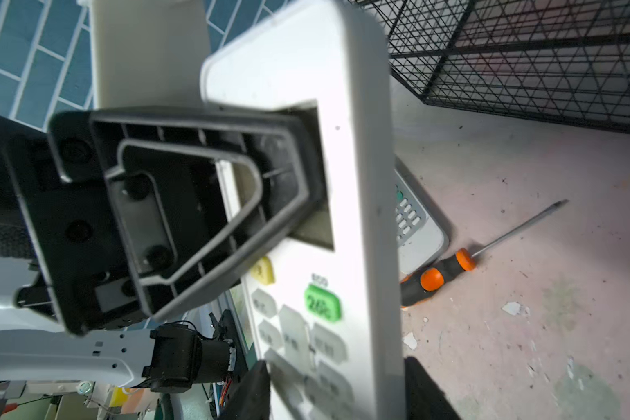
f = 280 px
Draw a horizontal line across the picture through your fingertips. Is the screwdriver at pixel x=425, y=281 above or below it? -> above
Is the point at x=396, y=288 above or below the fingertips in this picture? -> above
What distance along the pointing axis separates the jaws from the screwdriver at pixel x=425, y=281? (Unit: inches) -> 5.2 inches
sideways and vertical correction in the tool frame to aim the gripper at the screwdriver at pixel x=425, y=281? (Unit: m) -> right 0.085 metres and down 0.074 metres
